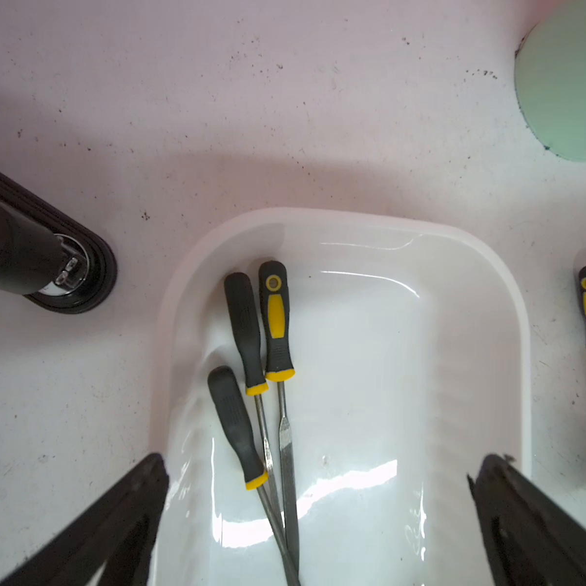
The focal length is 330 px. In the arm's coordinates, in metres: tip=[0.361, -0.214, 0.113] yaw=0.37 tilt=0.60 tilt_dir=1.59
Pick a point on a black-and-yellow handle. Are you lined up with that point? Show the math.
Black-and-yellow handle: at (274, 287)
Where the gripper would land if lowered straight down: (282, 397)
Error right in the picture ≈ -0.006 m
Error up in the picture ≈ 0.058 m
Picture right, in the arm's axes = (cos(yaw), sin(yaw)) = (cos(0.37), sin(0.37)) = (0.932, 0.362)
Picture up, in the arm's axes = (-sin(yaw), cos(yaw)) = (-0.362, 0.932)
Move = error right × picture right + error up × picture up = -0.006 × (0.932, 0.362) + 0.058 × (-0.362, 0.932) = (-0.027, 0.052) m
New position = tip + move = (0.361, -0.214) + (-0.027, 0.052) = (0.334, -0.162) m
Distance to move = √((-0.027)² + 0.052²) = 0.059 m
Lined up (within 0.02 m)? 0.059 ≥ 0.02, so no
